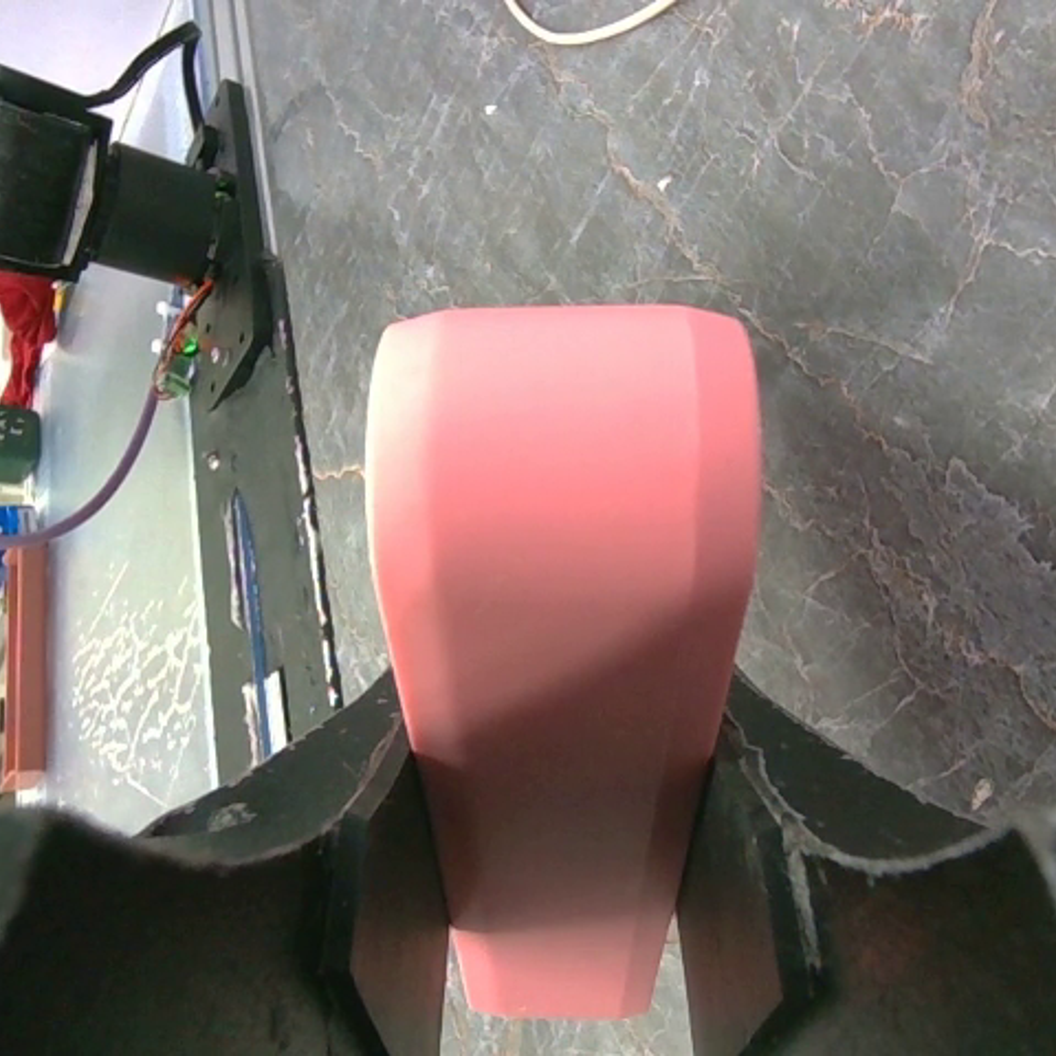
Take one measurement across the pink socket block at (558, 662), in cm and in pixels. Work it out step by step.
Actual span ≈ 2.8 cm
Opposite edges: (394, 662), (731, 662)
Span in pixels = 731 - 394 = 337 px
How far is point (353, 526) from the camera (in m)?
0.370
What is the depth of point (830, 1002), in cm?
5.9
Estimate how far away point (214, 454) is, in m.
0.490
